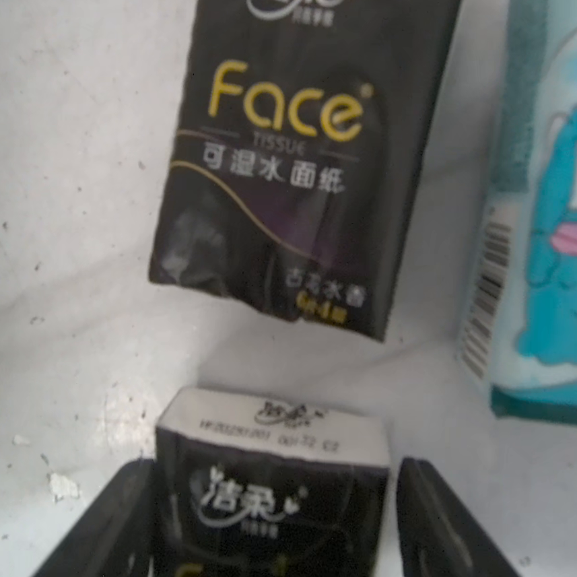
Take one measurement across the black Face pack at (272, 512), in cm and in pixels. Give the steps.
Physical size ≈ 4.3 cm
Edges: (157, 507), (381, 518)
Apparent size = √((381 - 157)² + (518 - 507)²) = 224 px
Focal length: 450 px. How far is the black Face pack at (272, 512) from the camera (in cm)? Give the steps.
Depth = focal length × physical size / apparent size = 450 × 4.3 / 224 = 8.6 cm
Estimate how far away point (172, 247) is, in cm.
8.4
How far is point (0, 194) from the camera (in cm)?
11.2
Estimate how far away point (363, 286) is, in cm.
8.0
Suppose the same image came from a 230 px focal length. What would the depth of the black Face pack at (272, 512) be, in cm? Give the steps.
Depth = focal length × physical size / apparent size = 230 × 4.3 / 224 = 4.4 cm
